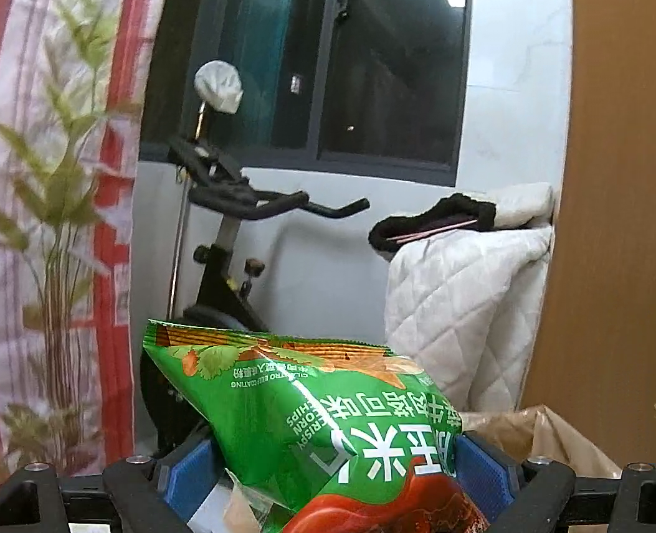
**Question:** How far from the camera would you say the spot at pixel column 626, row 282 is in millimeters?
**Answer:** ~573 millimetres

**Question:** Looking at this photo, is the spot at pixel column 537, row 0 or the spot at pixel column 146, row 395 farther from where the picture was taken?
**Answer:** The spot at pixel column 146, row 395

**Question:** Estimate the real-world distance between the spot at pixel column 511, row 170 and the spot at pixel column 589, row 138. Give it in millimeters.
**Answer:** ~671 millimetres

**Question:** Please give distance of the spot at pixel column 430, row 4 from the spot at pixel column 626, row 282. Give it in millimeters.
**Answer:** ~1305 millimetres

